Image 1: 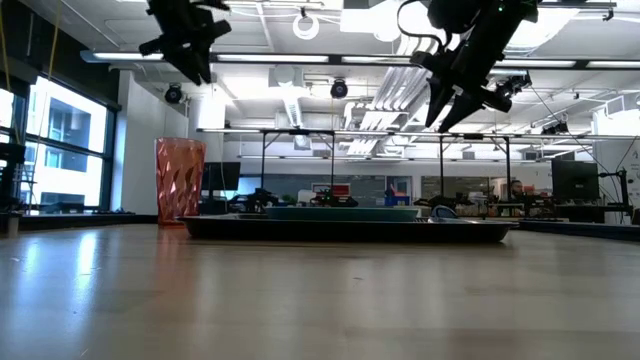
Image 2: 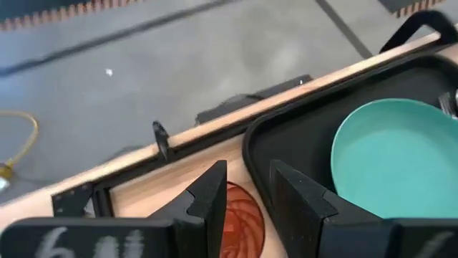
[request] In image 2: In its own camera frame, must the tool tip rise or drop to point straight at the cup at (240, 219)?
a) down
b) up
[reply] a
